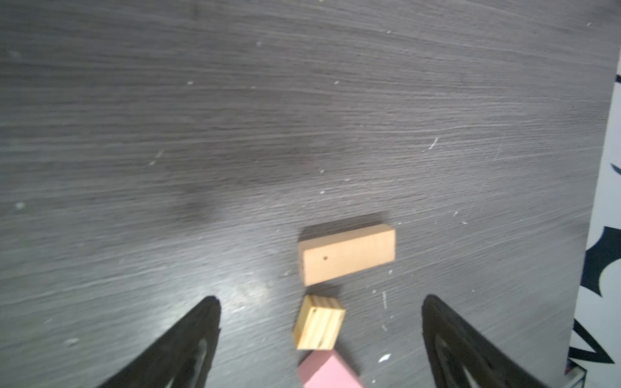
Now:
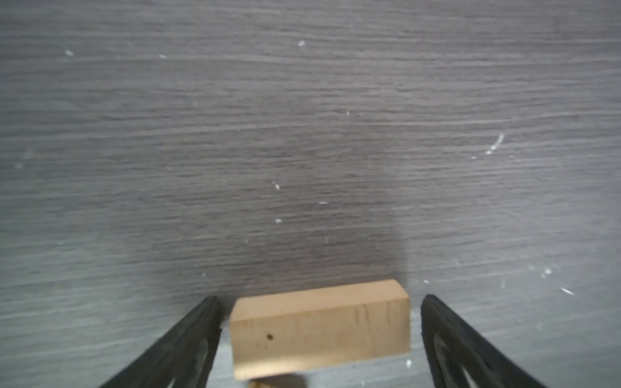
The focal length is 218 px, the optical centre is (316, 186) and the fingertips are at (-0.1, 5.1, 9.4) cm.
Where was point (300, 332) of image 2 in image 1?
[341, 254]
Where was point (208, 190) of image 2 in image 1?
[281, 175]
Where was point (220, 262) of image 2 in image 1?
[288, 221]
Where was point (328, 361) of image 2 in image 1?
[354, 269]
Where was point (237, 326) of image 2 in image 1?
[308, 254]
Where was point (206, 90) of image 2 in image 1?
[280, 110]
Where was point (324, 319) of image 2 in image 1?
[353, 246]
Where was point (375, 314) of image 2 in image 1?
[379, 241]
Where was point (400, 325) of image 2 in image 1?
[391, 245]
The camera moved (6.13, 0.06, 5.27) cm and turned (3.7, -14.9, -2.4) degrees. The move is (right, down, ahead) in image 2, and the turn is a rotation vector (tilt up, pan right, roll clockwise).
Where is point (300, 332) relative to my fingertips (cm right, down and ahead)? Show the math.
Same point in image 1: (341, 254)
Lens distortion: small
With the camera's turn undone = (341, 254) rotated by (-3.7, 14.9, 2.4) degrees = (399, 277)
Parallax in x = 399 - 300 = 99 px
Pixels from centre = 399 - 316 = 83 px
Depth = (focal length * move right - pixels from centre * move ahead) / parallax = (218 * 6.13 - 83 * 5.27) / 99 = (1336.34 - 437.41) / 99 = 898.93 / 99 = 9.1 cm
Right of the camera: about -0.7 cm
Down from the camera: about 5.7 cm
Offset = (right, down, depth) - fingertips = (-0.7, 5.7, 9.1) - (-0.1, 5.1, 9.4) = (-0.6, 0.6, -0.3) cm
Would closing now pinch that exact spot? yes
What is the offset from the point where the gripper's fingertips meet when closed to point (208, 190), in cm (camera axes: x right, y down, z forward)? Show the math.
Same point in image 1: (281, 175)
Lens distortion: small
With the camera's turn undone = (281, 175) rotated by (-3.7, 14.9, 2.4) degrees = (338, 189)
Parallax in x = 338 - 208 = 130 px
Pixels from centre = 338 - 316 = 22 px
Depth = (focal length * move right - pixels from centre * move ahead) / parallax = (218 * 6.13 - 22 * 5.27) / 130 = (1336.34 - 115.94) / 130 = 1220.4 / 130 = 9.4 cm
Right of the camera = (x - centre x) * depth / focal length = (208 - 316) * 9.4 / 218 = -4.7 cm
Down from the camera = (y - centre y) * depth / focal length = (190 - 186) * 9.4 / 218 = 0.2 cm
Offset = (right, down, depth) - fingertips = (-4.7, 0.2, 9.4) - (-0.1, 5.1, 9.4) = (-4.6, -4.9, 0.0) cm
Would closing now pinch that exact spot? no
